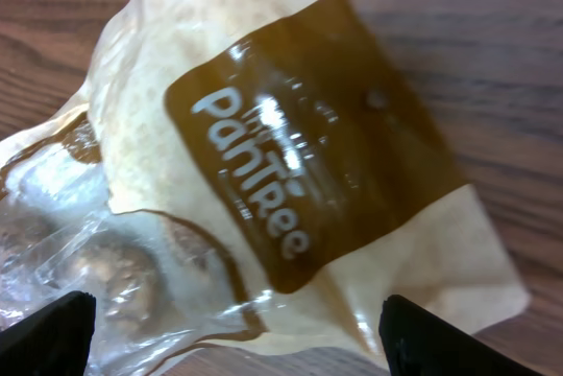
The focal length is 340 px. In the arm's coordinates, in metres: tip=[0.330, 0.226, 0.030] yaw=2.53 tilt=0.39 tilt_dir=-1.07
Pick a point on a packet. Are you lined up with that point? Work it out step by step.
Packet: pixel (273, 139)
Going straight down, the gripper lands at: (250, 290)
Error right in the picture ≈ 0.005 m
Error up in the picture ≈ 0.046 m
Picture right, in the arm's axes = (cos(yaw), sin(yaw)) = (cos(2.53), sin(2.53)) = (-0.819, 0.574)
Picture up, in the arm's axes = (-sin(yaw), cos(yaw)) = (-0.574, -0.819)
Move = error right · picture right + error up · picture up = 0.005 · (-0.819, 0.574) + 0.046 · (-0.574, -0.819) = (-0.030, -0.035) m
Goal = tip + move = (0.330, 0.226) + (-0.030, -0.035) = (0.300, 0.191) m
Distance to move = √((-0.030)² + (-0.035)²) = 0.046 m
Lined up (within 0.02 m)? 0.046 ≥ 0.02, so no
